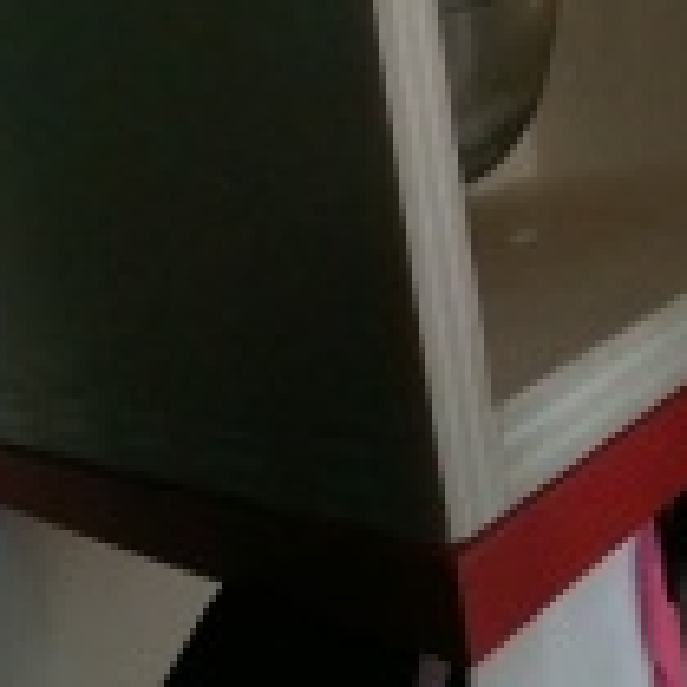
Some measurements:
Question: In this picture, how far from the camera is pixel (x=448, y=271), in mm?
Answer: Its depth is about 63 mm.

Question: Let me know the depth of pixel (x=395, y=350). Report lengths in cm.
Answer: Somewhere near 6.4 cm.

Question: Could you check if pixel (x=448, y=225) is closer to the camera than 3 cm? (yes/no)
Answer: no

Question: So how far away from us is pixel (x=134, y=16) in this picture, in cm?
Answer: Estimated at 8.0 cm.

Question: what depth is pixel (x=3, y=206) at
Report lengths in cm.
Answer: I'd estimate 10.5 cm.

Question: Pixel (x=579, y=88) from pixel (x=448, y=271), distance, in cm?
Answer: About 9.2 cm.

